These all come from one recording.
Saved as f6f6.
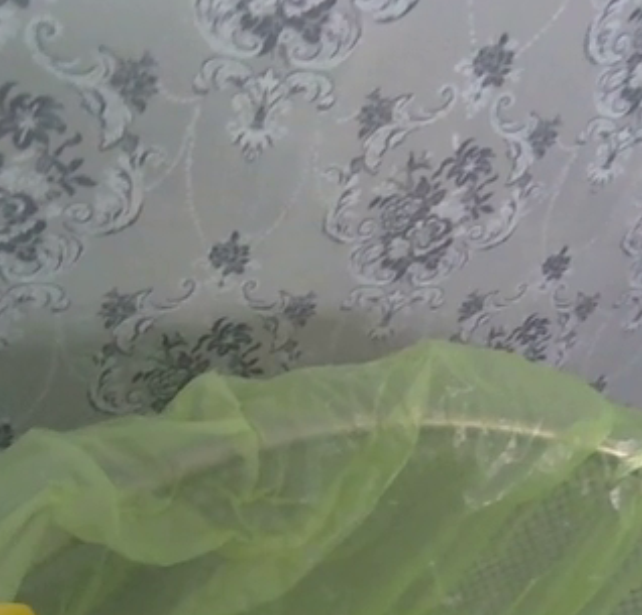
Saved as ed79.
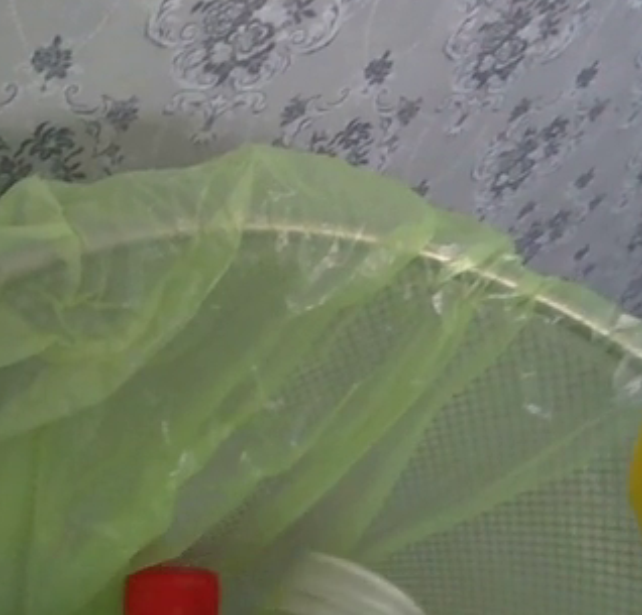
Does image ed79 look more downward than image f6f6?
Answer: Yes.
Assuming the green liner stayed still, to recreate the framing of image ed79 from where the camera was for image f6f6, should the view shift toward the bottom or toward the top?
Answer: Toward the bottom.
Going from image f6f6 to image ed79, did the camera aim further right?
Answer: Yes.
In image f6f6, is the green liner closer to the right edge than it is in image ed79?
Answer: Yes.
